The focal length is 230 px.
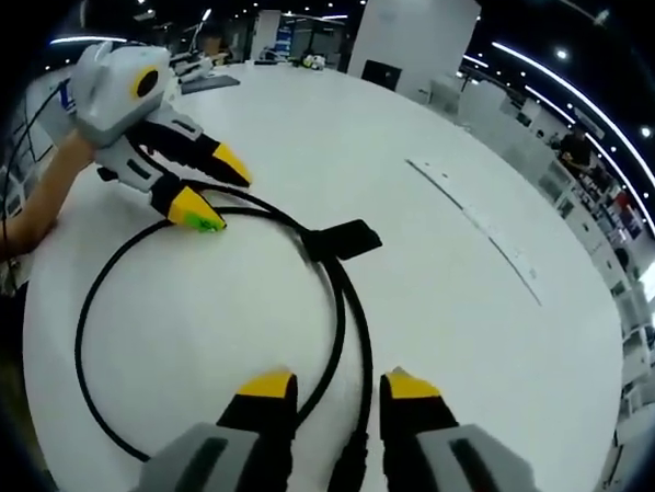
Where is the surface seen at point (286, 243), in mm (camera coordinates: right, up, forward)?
(-33, 2, 181)

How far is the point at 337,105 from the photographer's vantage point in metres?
0.48

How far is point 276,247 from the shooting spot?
17.7cm

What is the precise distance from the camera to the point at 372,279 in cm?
17.2

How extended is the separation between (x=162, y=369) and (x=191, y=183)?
0.611ft

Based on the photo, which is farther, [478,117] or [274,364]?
[478,117]

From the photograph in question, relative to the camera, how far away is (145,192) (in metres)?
0.14

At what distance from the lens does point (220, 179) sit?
205 mm

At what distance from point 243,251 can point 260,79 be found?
80.7 cm

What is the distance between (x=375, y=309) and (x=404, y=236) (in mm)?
88

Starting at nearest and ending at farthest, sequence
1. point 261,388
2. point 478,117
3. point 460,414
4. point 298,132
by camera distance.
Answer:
point 261,388 → point 460,414 → point 298,132 → point 478,117

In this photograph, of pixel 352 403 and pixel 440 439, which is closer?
pixel 440 439

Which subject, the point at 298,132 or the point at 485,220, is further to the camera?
the point at 298,132

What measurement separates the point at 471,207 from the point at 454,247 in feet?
0.37

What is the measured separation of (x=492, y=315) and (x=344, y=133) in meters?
0.34

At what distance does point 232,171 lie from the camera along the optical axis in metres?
0.20

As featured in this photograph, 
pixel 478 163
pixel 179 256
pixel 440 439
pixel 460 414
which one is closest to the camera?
pixel 440 439

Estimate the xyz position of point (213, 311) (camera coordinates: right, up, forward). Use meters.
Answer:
(-0.076, -0.042, 0.134)

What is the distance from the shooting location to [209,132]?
30.5 centimetres

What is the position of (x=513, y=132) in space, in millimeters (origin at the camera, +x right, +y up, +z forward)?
(1622, 1059, 1360)

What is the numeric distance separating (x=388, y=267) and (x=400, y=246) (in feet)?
0.10

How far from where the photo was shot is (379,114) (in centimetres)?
49.3

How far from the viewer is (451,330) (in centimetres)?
15.2
